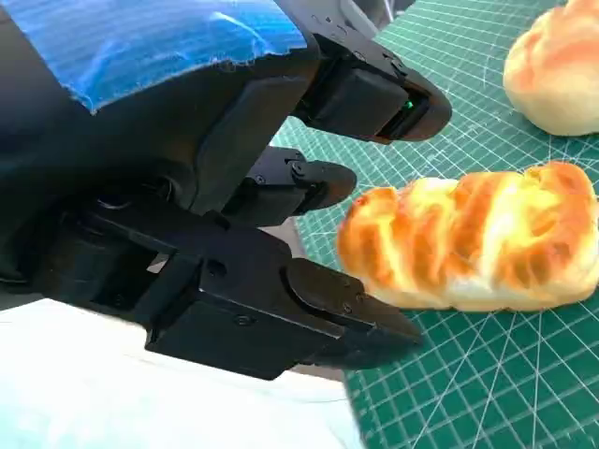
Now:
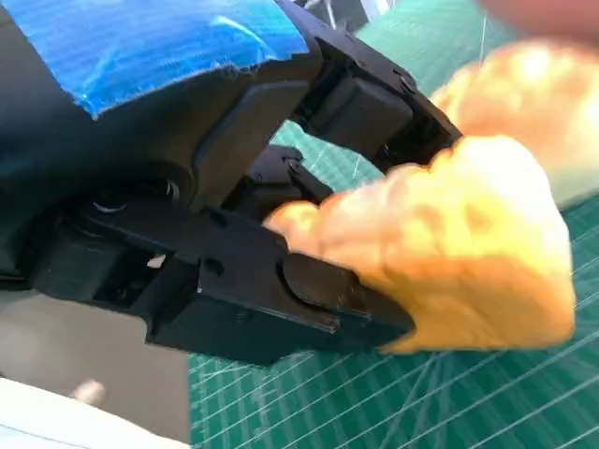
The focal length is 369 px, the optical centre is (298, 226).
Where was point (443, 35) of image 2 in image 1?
out of view
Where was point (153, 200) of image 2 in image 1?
on the gripper
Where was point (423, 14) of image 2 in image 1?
out of view
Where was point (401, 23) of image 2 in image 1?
out of view
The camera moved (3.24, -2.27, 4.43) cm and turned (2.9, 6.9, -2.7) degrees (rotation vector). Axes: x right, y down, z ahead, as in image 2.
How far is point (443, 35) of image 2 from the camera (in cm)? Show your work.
Match in image 1: out of view, so can't triangulate
Depth by eye ~ 29.7 cm
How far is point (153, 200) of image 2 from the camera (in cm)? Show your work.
Match in image 1: it moves with the camera, so can't triangulate
Depth by eye ~ 6.6 cm
